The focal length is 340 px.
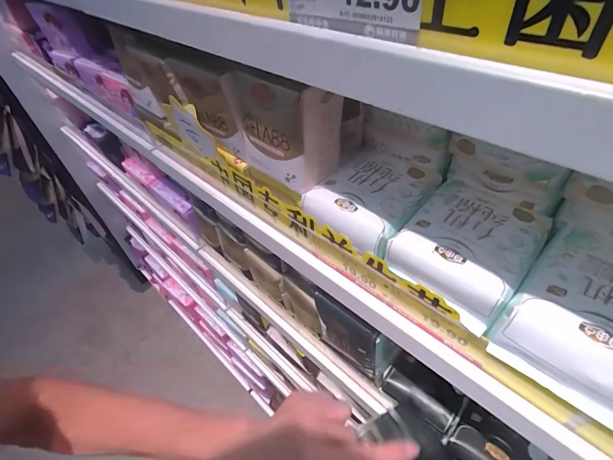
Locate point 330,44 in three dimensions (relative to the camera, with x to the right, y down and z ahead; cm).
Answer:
(1.3, -10.2, 18.5)

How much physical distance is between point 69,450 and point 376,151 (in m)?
0.429

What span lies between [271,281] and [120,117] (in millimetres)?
446

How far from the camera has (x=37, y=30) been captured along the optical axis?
88.7cm

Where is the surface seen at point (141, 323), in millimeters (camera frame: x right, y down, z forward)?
(-854, 485, 1733)

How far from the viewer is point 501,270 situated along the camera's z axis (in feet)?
0.799

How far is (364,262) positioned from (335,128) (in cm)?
12.9

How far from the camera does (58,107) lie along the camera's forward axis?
3.777ft

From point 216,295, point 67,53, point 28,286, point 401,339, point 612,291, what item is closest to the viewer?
point 612,291

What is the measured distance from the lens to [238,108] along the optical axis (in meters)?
0.334

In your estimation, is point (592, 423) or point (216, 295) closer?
point (592, 423)

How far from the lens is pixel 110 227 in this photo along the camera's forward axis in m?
1.538

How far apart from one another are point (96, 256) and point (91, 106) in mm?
1458

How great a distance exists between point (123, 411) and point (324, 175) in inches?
12.44

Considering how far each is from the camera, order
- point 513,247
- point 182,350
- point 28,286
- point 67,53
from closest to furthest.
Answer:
point 513,247 < point 67,53 < point 182,350 < point 28,286

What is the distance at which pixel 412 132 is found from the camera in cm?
31.6

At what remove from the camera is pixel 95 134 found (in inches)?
38.44

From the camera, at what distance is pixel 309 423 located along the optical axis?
0.945 feet

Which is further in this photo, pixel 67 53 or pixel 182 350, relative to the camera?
pixel 182 350

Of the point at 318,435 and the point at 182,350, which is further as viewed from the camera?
the point at 182,350

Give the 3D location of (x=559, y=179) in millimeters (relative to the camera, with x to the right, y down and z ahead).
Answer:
(192, -38, 254)

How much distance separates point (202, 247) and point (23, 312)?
1.951 m

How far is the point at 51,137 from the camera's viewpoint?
4.100 ft
